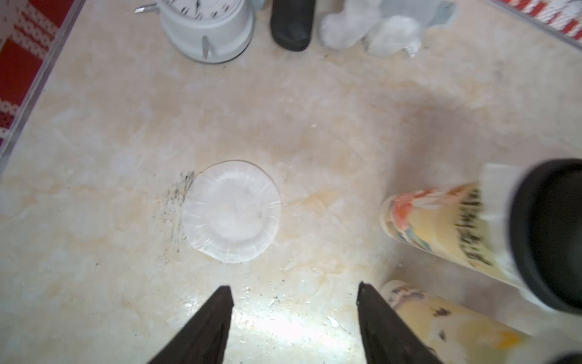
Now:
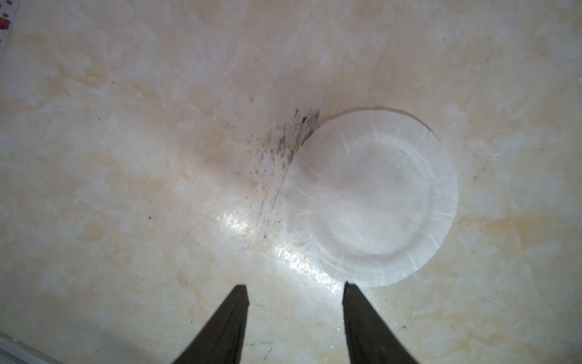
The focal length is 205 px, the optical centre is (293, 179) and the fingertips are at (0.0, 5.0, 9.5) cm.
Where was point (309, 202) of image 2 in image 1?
[200, 219]
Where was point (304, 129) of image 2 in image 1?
[187, 182]
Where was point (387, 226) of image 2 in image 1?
[250, 219]
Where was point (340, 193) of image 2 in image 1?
[217, 209]
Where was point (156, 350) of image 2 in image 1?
out of view
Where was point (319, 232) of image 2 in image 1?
[210, 235]
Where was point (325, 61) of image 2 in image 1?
[191, 147]
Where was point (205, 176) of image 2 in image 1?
[133, 225]
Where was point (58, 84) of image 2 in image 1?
[30, 198]
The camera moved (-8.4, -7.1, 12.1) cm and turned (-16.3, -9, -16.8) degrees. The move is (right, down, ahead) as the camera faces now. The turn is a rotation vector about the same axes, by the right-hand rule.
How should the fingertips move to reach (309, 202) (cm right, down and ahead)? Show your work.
In image 1: (200, 219)
Lens distortion: small
With the camera's turn undone = (200, 219) rotated by (16.3, 9, 16.8) degrees = (237, 138)
Disparity in x = 237 - 309 = -72 px
Pixels from centre = 237 - 293 = -56 px
Depth = (focal length * move right - pixels from centre * move ahead) / disparity = (205 * (-8.4) - (-56) * 12.1) / (-72) = (-1722 - (-677.6)) / (-72) = -1044.4 / (-72) = 14.5 cm
Right of the camera = (x - centre x) * depth / focal length = (309 - 293) * 14.5 / 205 = 1.1 cm
Down from the camera = (y - centre y) * depth / focal length = (202 - 179) * 14.5 / 205 = 1.6 cm
From the fingertips = (right, down, depth) - fingertips = (1.1, 1.6, 14.5) - (0.0, 5.0, 9.5) = (1.1, -3.4, 5.0) cm
Is that point where the fingertips would close? no
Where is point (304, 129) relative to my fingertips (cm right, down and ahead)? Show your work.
In image 1: (187, 182)
Lens distortion: small
With the camera's turn undone = (187, 182) rotated by (16.3, 9, 16.8) degrees = (232, 98)
Disparity in x = 232 - 304 = -72 px
Pixels from centre = 232 - 293 = -61 px
Depth = (focal length * move right - pixels from centre * move ahead) / disparity = (205 * (-8.4) - (-61) * 12.1) / (-72) = (-1722 - (-738.1)) / (-72) = -983.9 / (-72) = 13.7 cm
Right of the camera ~ 0.7 cm
Down from the camera ~ -3.1 cm
From the fingertips = (right, down, depth) - fingertips = (0.7, -3.1, 13.7) - (0.0, 5.0, 9.5) = (0.7, -8.1, 4.2) cm
Is that point where the fingertips would close? no
